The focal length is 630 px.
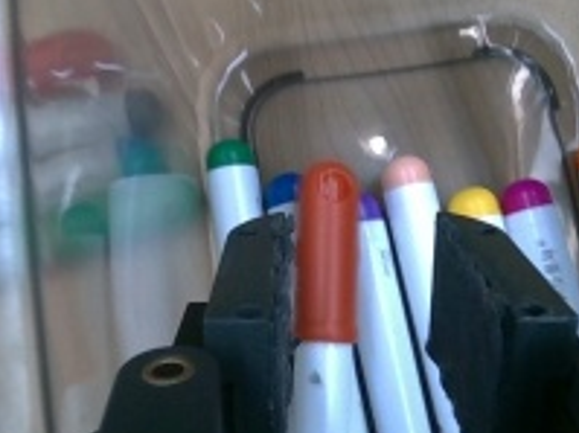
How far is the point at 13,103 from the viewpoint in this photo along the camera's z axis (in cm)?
6.9

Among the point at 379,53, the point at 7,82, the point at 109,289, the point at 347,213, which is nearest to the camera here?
the point at 7,82

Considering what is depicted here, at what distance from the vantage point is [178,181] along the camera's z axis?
0.20 m

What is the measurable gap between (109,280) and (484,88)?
132mm

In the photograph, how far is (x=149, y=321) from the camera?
186 millimetres

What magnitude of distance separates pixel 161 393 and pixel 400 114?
15.3cm

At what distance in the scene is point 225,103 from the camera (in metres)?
0.20

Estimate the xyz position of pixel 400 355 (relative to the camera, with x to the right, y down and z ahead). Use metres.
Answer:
(0.030, 0.038, 0.171)

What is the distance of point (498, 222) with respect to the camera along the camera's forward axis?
0.593ft

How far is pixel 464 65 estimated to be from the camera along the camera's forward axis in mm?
206

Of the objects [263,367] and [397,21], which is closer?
[263,367]

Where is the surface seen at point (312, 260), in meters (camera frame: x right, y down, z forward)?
(0.006, 0.011, 0.157)

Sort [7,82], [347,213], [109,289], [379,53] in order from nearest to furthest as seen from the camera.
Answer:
[7,82], [347,213], [109,289], [379,53]

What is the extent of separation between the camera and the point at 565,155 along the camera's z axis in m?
0.20

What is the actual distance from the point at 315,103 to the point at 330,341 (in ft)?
0.27

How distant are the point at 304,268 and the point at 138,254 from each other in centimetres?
5.7

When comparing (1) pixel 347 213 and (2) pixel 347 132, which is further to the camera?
(2) pixel 347 132

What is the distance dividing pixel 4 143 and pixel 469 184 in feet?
0.52

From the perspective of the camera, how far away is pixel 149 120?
0.650 ft

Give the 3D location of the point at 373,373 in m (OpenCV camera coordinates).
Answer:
(0.023, 0.043, 0.171)

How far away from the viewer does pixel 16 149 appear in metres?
0.07

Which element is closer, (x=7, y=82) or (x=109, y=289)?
(x=7, y=82)
